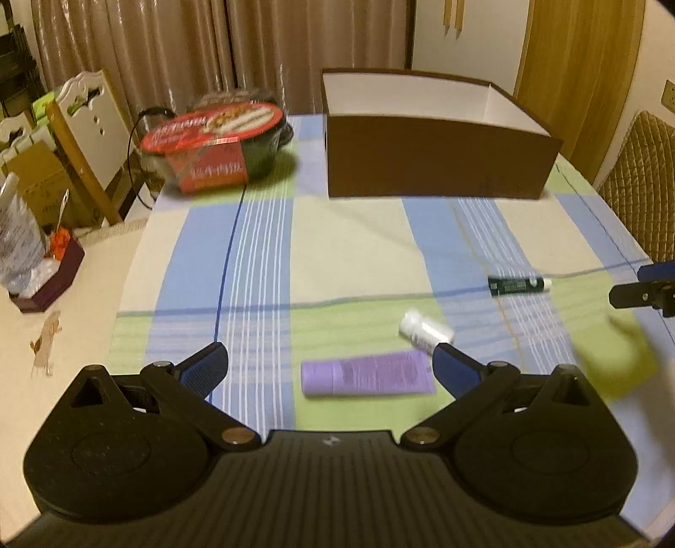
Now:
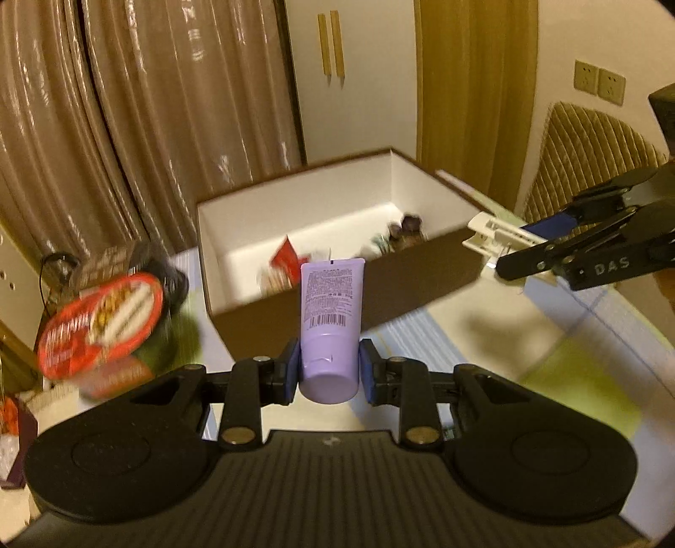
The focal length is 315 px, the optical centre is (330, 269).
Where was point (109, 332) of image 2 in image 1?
[226, 127]
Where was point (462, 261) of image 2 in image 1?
[533, 171]
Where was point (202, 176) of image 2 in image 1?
[307, 86]
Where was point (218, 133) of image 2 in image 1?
[332, 52]
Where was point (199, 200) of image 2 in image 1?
[324, 69]
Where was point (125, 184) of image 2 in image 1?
[233, 74]
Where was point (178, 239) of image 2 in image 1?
hidden
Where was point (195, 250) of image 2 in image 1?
[303, 116]
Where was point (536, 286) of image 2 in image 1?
[588, 226]
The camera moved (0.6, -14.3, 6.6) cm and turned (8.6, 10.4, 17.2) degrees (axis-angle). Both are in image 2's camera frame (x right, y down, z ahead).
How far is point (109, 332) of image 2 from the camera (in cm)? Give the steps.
In image 1: (226, 127)
Lens distortion: too large to triangulate
Depth by eye ~ 28.4 cm
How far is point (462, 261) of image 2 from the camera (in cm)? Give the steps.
In image 1: (533, 171)
Lens distortion: too large to triangulate
Depth by eye ~ 37.0 cm
